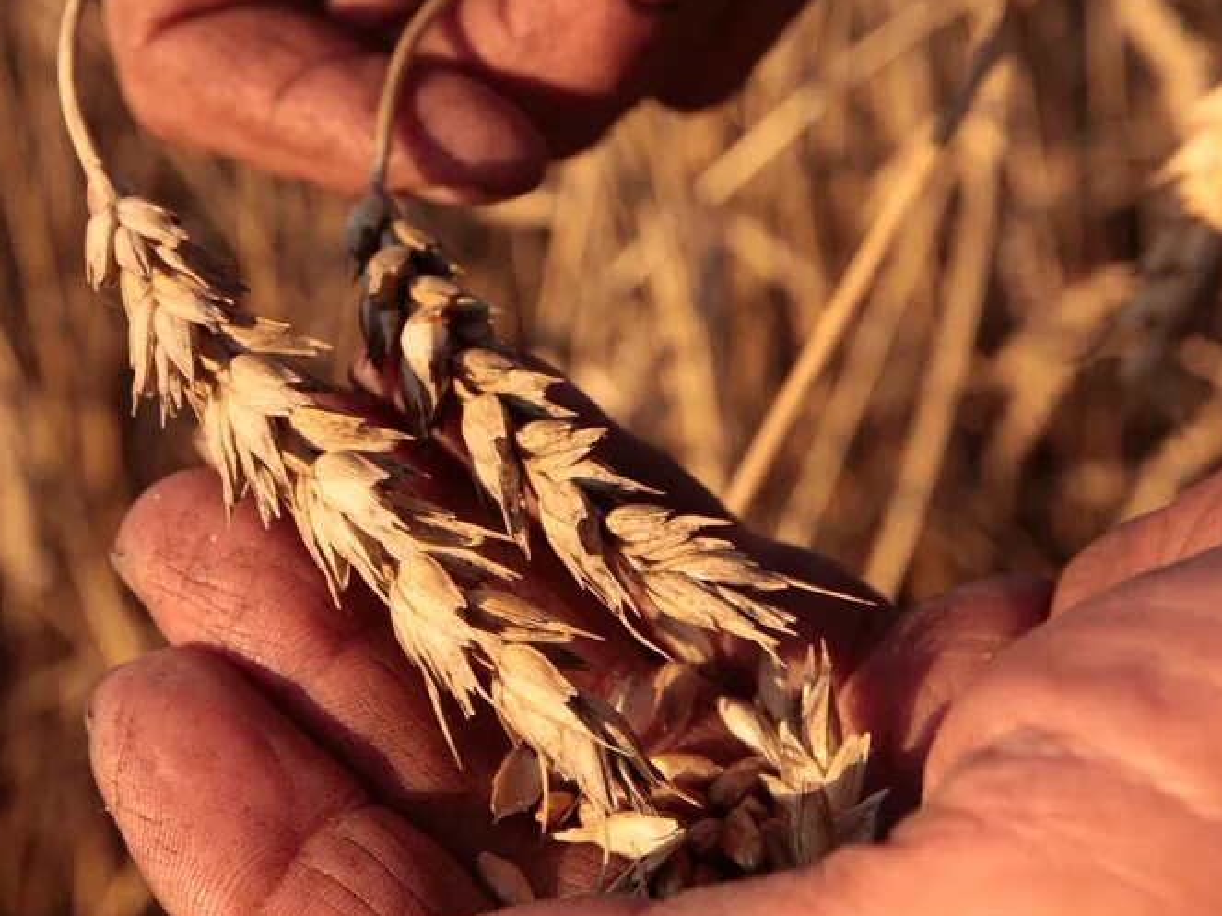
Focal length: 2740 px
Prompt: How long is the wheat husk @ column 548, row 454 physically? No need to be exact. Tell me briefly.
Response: 0.07 m.

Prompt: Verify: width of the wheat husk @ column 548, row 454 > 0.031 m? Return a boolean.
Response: False

